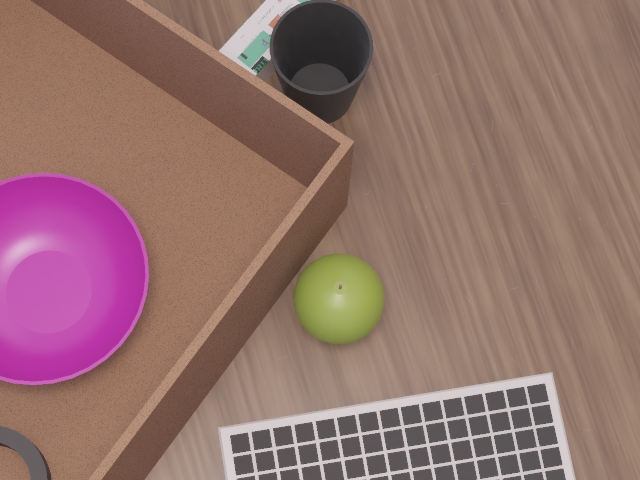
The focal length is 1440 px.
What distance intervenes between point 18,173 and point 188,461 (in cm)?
31.3

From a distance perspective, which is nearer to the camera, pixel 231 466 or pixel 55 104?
pixel 231 466

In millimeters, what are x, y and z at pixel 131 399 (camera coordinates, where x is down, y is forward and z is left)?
(142, 1277, 167)

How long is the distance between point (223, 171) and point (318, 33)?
0.155 metres

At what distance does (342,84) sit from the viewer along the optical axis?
1365 mm

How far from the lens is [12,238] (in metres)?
1.307

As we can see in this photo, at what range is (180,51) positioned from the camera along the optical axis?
1.230m

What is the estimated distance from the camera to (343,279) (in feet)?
4.063

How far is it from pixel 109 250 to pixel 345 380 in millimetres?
243

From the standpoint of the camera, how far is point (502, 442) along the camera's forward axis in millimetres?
1257

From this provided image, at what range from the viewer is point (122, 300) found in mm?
1284

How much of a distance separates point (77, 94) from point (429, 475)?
19.06 inches

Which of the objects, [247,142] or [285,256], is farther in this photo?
[247,142]

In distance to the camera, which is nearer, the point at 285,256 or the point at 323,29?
the point at 285,256

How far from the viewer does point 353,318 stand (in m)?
1.237

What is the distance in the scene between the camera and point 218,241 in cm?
132.0

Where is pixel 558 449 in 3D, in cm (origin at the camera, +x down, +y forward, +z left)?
(18.3, 125.6, -20.8)
